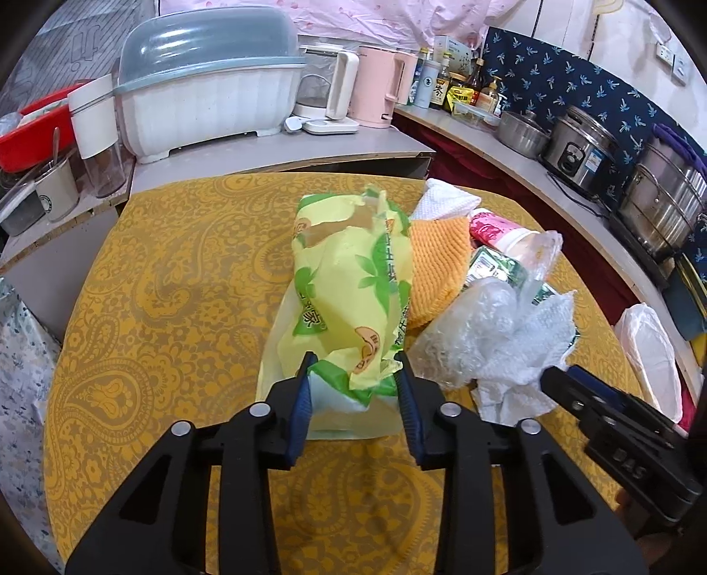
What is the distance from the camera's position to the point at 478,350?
0.160m

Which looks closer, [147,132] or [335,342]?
[335,342]

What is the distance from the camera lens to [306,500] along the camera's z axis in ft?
0.407

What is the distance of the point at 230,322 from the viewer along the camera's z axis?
19.3cm

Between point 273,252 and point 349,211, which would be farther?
point 273,252

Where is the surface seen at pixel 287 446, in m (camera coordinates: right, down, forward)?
(-0.019, 0.045, 0.066)

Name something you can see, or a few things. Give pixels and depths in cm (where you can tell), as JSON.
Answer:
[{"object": "pink kettle", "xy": [380, 86], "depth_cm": 57.8}, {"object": "red basin", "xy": [31, 128]}, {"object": "yellow paisley desk", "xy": [168, 283], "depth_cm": 20.3}, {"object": "grey-blue domed lid", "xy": [210, 40]}, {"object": "white-lidded jar", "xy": [95, 133]}]

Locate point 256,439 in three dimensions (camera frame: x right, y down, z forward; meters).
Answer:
(-0.028, 0.043, 0.065)

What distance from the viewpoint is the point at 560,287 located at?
303mm

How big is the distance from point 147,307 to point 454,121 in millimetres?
950

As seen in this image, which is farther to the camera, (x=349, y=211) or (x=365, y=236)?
(x=349, y=211)

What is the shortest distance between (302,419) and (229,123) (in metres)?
0.550

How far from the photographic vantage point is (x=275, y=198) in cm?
30.5

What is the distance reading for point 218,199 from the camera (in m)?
0.289

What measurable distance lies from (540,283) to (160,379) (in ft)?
0.925

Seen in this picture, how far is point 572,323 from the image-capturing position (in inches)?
6.06

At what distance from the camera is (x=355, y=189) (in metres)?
0.345

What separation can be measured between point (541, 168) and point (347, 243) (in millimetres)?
870
